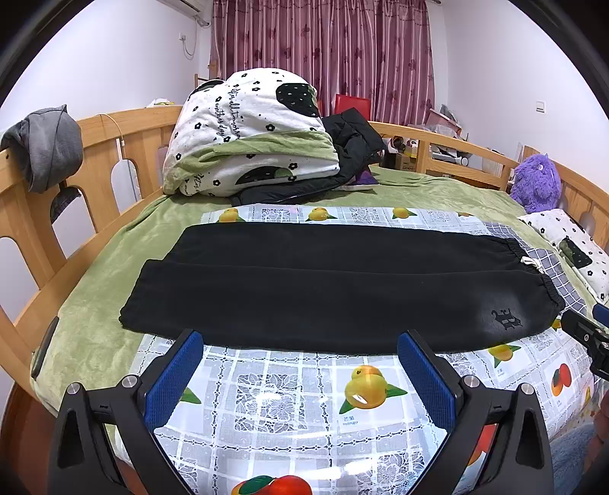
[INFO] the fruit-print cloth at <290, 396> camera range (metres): 0.245
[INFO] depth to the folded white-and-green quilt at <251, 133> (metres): 0.622
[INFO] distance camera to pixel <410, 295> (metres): 0.355
